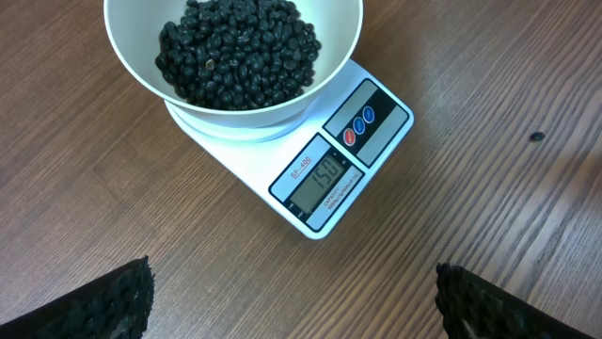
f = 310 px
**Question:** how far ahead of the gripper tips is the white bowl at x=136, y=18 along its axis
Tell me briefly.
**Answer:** Roughly 17 centimetres.

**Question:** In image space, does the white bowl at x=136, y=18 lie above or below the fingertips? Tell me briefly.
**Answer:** The white bowl at x=136, y=18 appears above the fingertips in the frame.

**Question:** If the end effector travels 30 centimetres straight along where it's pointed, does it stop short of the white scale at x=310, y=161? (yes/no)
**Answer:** no

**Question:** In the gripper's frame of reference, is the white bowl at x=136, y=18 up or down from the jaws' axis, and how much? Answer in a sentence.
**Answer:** Move the gripper 7 centimetres up.

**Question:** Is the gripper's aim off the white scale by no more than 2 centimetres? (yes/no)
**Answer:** no

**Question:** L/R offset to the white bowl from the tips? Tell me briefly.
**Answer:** 12 centimetres to the left, roughly.

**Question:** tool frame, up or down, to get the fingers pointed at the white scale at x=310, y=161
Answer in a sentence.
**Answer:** Move the gripper down.

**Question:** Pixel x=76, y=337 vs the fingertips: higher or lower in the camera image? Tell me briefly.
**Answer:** In the camera image, pixel x=76, y=337 appears lower than the fingertips.

